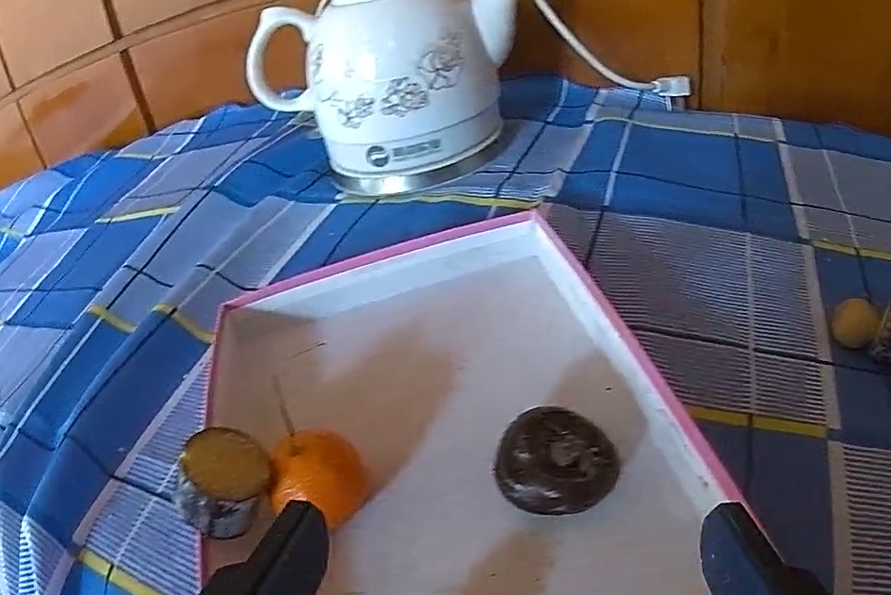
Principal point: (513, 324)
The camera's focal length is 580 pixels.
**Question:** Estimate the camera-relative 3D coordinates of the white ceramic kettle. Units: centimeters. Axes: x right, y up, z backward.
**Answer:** (-7.5, 20.5, -36.2)

